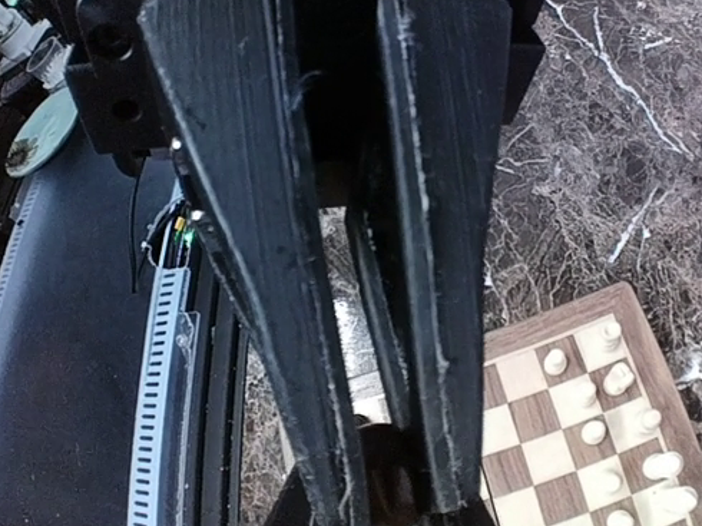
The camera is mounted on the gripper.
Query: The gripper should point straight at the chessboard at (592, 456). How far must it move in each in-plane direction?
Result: Right 14.1 centimeters and down 18.0 centimeters
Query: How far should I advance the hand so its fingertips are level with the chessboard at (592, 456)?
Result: 11.3 centimeters
